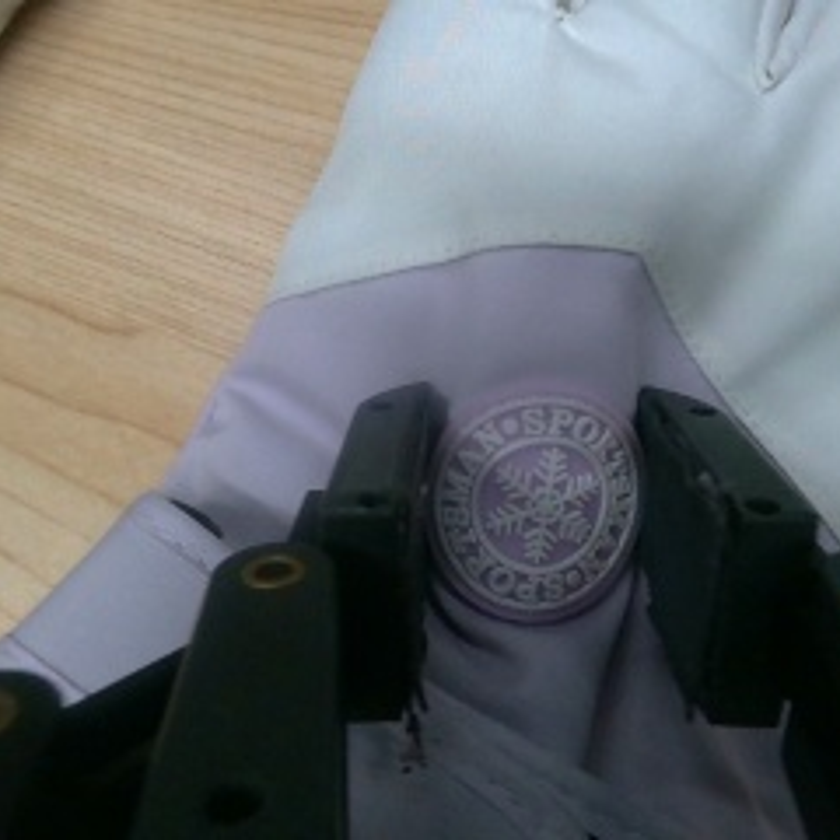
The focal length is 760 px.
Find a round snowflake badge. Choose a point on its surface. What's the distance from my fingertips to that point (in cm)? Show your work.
Where the fingertips would meet: pixel (517, 463), depth ≈ 11.2 cm
Round snowflake badge: pixel (540, 505), depth ≈ 9.1 cm
Forward = object depth - fingertip depth = 9.1 - 11.2 = -2.1 cm
Right of the fingertips ≈ 0.1 cm
Down from the fingertips ≈ 0.4 cm
Total distance = √(forward² + right² + down²) = √((-2.1)² + 0.1² + 0.4²) = 2.1 cm
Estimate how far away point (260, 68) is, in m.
0.16
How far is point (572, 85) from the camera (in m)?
0.13
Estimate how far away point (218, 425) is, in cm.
11.9
